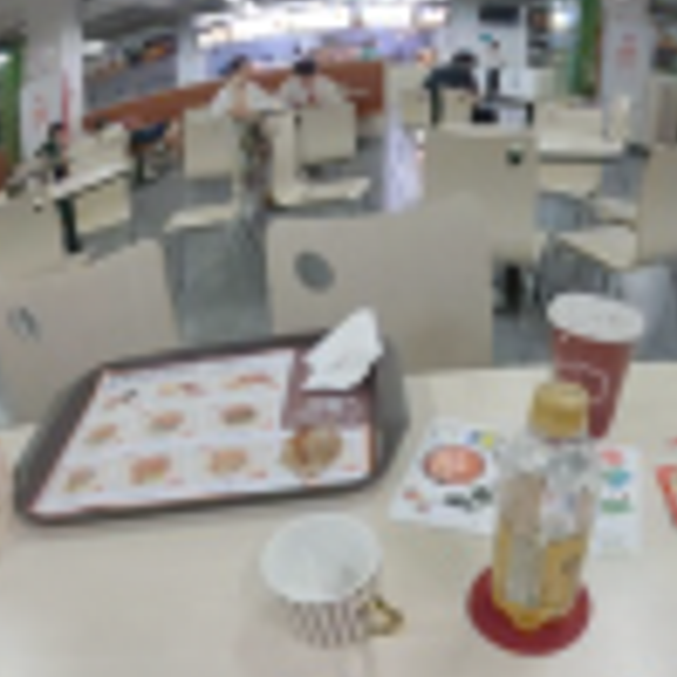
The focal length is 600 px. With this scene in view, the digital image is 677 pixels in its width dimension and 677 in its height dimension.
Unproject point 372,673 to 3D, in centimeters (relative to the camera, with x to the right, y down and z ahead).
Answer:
(1.4, 21.6, 34.7)

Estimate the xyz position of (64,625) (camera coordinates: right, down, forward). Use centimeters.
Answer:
(-24.1, 21.0, 41.4)

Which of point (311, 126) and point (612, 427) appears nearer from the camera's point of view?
point (612, 427)

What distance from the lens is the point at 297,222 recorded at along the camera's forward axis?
87.8 centimetres

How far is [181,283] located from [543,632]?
10.931 feet

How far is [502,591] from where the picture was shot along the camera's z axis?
1.153ft

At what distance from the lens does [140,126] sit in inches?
255.54

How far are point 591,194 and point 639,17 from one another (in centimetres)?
496.0

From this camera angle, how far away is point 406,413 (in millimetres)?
564

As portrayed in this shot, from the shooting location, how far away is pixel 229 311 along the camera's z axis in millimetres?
2960

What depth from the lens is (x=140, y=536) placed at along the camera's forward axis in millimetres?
498

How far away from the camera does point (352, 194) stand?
2921mm

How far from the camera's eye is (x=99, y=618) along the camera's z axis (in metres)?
0.417

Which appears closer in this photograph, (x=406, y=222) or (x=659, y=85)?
(x=406, y=222)

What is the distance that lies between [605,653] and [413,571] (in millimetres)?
157

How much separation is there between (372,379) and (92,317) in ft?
1.734

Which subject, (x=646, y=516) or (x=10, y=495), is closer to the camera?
(x=646, y=516)

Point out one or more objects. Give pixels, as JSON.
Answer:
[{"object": "clear bottle", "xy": [536, 543]}]
